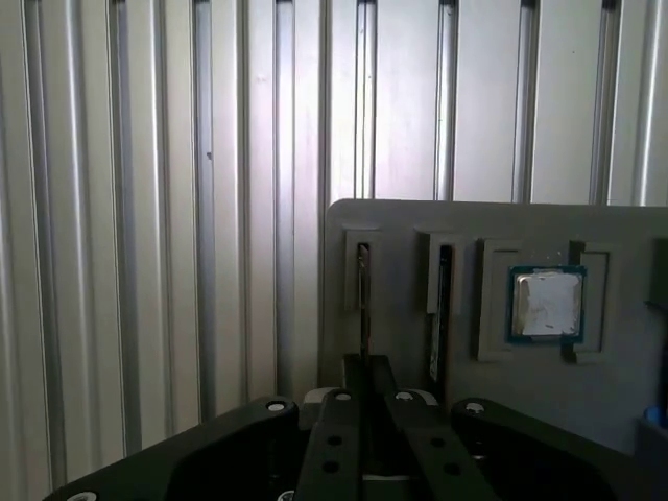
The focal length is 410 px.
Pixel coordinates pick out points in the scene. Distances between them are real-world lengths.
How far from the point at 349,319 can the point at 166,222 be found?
0.103 metres

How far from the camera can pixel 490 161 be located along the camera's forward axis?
7.95 inches

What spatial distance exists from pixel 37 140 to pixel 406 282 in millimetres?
193

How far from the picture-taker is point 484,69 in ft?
0.649

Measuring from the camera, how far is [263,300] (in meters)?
0.208

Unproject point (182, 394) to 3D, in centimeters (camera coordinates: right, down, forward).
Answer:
(-7.9, 7.2, 21.3)

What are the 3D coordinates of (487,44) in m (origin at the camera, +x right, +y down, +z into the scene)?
(0.074, -0.102, 0.197)

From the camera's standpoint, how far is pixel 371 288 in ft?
0.637

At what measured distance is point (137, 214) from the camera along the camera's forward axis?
204 mm

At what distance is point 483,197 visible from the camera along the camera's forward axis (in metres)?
0.203

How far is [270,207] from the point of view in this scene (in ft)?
0.669

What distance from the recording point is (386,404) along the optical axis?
0.367 ft

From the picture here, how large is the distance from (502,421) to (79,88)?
0.744 ft

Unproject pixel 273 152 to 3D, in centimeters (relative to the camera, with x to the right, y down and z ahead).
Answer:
(-3.0, -5.0, 20.1)

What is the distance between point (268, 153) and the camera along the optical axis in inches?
7.92

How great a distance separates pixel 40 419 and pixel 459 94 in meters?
0.271

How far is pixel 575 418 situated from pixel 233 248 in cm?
19.3

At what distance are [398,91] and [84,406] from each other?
22.7 centimetres
